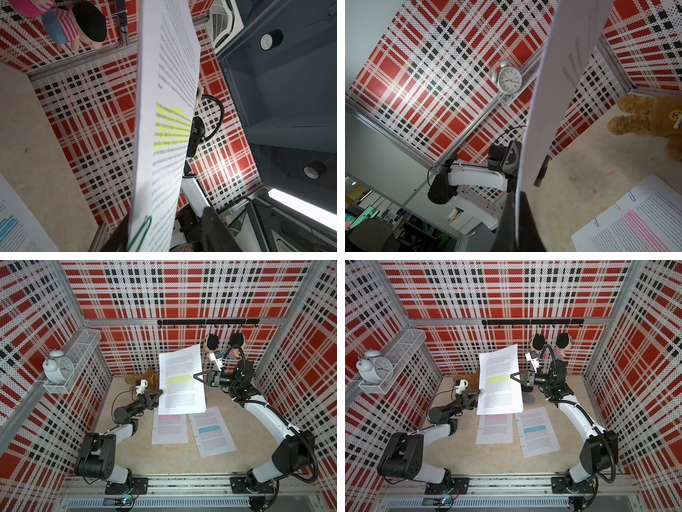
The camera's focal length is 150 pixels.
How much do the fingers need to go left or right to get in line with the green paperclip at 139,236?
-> 0.6 inches to the left.
